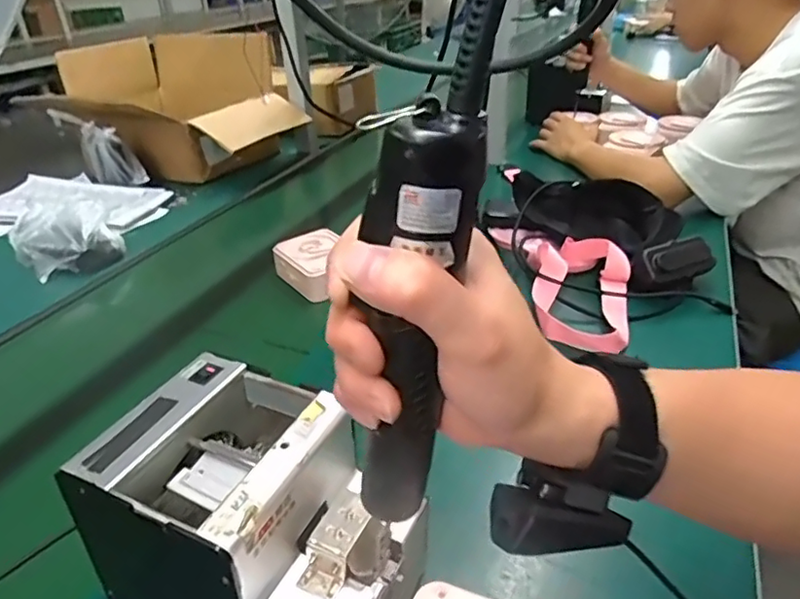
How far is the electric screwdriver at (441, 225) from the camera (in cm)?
24.9
